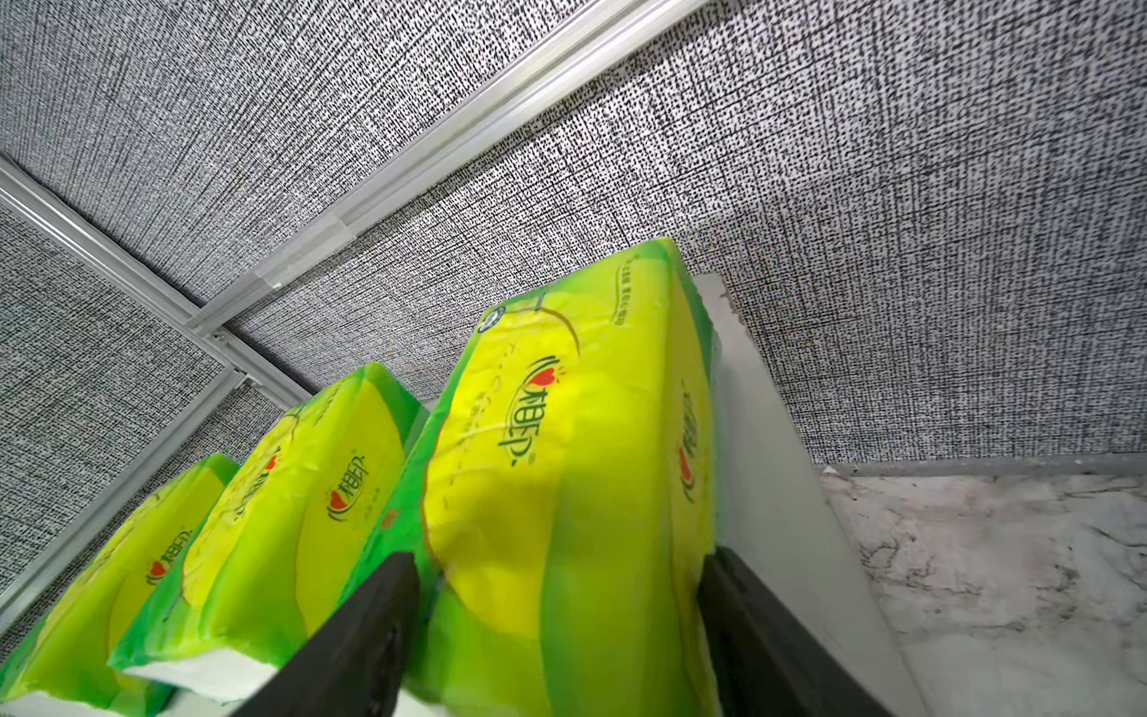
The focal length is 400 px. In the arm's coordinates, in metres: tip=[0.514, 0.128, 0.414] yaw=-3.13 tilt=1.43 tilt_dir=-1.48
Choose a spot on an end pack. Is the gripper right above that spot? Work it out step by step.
End pack: pixel (571, 447)
Going straight down, the gripper lands at: (560, 577)
Gap right in the image ≈ 0.013 m
Gap up in the image ≈ 0.018 m
Image right, in the arm's axes = (cos(yaw), sin(yaw)) = (cos(-3.13), sin(-3.13)) = (-1.000, -0.012)
Image up, in the arm's axes = (-sin(yaw), cos(yaw)) = (0.012, -1.000)
Move = gap right · image right + gap up · image up = 0.013 · (-1.000, -0.012) + 0.018 · (0.012, -1.000) = (-0.013, -0.018) m
New position = tip + move = (0.514, 0.128) + (-0.013, -0.018) = (0.501, 0.110) m
Distance to move = √((-0.013)² + (-0.018)²) = 0.022 m
Lined up (within 0.02 m)? 0.022 ≥ 0.02, so no
